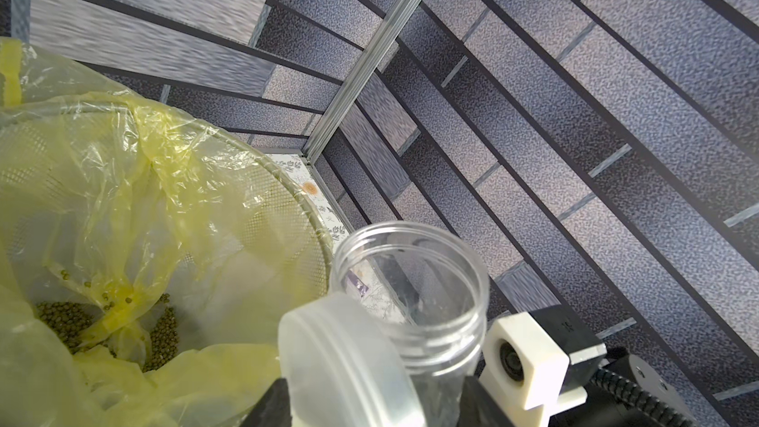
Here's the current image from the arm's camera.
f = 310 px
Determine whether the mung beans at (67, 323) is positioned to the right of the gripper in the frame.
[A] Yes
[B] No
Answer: B
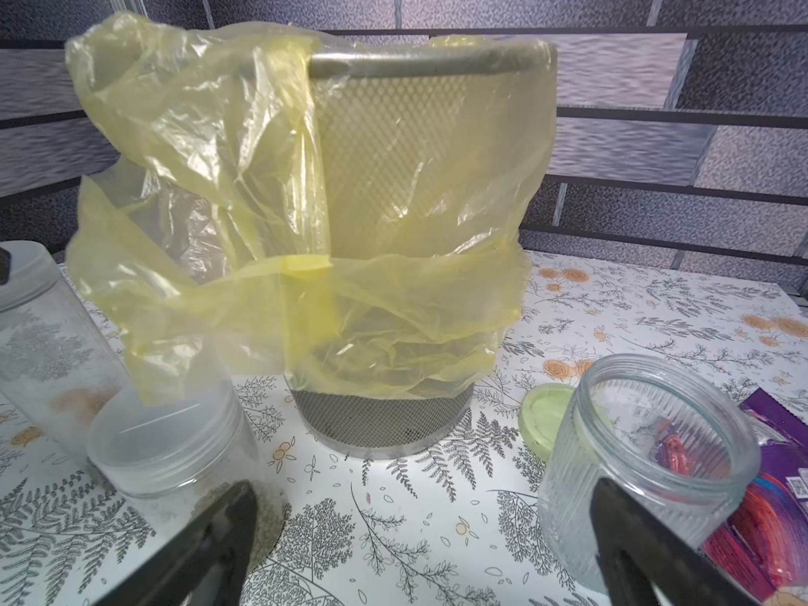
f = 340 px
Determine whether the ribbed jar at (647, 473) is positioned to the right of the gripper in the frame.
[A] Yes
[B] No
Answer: A
